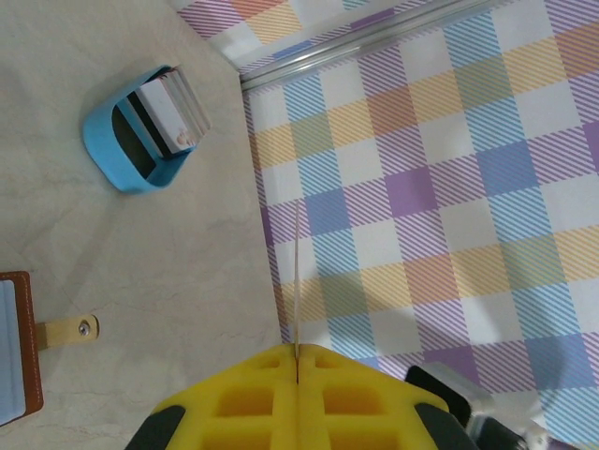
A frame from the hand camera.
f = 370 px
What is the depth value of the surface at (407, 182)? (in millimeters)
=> 743 mm.
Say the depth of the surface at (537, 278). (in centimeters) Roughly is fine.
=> 66 cm.
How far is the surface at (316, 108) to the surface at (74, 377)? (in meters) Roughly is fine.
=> 0.69 m.
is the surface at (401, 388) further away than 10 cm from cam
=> No.
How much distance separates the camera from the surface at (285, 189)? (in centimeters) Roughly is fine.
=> 83 cm.
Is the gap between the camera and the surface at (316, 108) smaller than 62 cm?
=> No.
